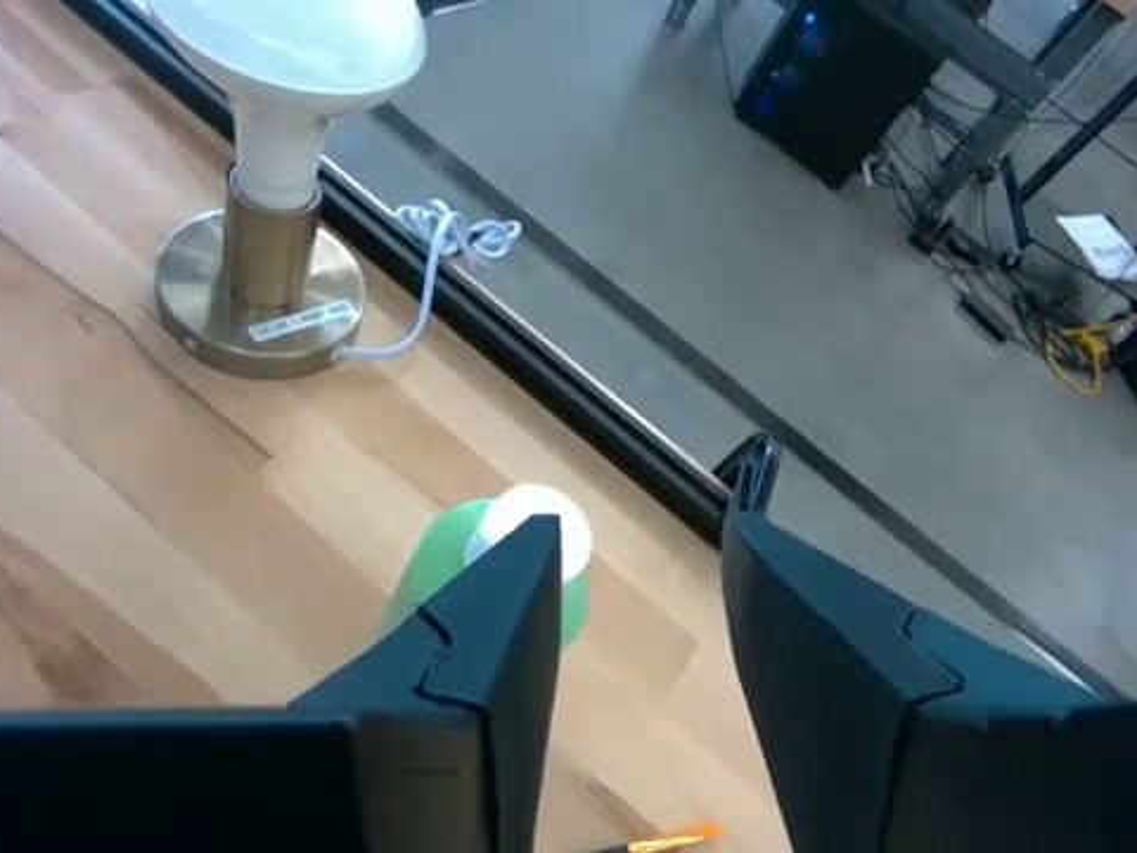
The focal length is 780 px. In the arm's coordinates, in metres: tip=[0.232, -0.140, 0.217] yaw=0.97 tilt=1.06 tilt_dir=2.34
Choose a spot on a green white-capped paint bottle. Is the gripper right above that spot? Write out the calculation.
Green white-capped paint bottle: pixel (465, 531)
Spot straight below the gripper: (402, 839)
Error right in the picture ≈ -0.013 m, after correcting for the viewing angle (in raw pixels, the point is right of the landing spot)
Error up in the picture ≈ 0.049 m
Picture right, in the arm's axes = (cos(yaw), sin(yaw)) = (cos(0.97), sin(0.97)) = (0.565, 0.825)
Picture up, in the arm's axes = (-sin(yaw), cos(yaw)) = (-0.825, 0.565)
Move = error right * picture right + error up * picture up = -0.013 * (0.565, 0.825) + 0.049 * (-0.825, 0.565) = (-0.048, 0.017) m
Goal = tip + move = (0.232, -0.140) + (-0.048, 0.017) = (0.184, -0.123) m
Length of the move = sqrt((-0.048)^2 + 0.017^2) = 0.051 m
Lined up (within 0.02 m)? 0.051 >= 0.02, so no
